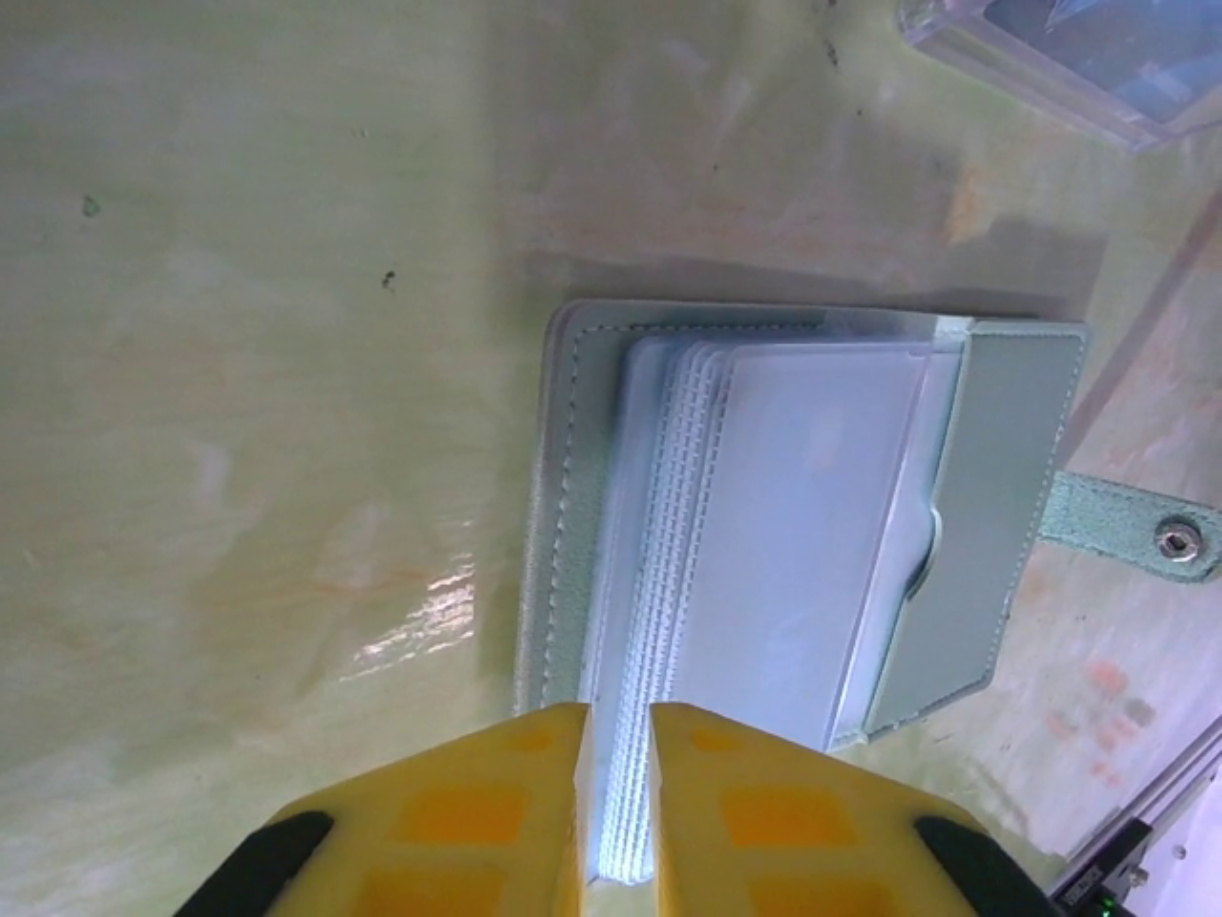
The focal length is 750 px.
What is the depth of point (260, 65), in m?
0.072
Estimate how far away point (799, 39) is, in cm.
11.1
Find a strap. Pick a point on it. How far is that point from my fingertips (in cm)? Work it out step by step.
Where the fingertips would meet: pixel (619, 692), depth: about 9.5 cm
Strap: pixel (1127, 532), depth: about 20.0 cm
Forward = object depth - fingertip depth = 20.0 - 9.5 = 10.5 cm
Right of the fingertips: about 13.8 cm
Down from the fingertips: about -1.0 cm
Distance = sqrt(forward^2 + right^2 + down^2) = sqrt(10.5^2 + 13.8^2 + (-1.0)^2) = 17.4 cm
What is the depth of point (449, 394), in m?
0.095
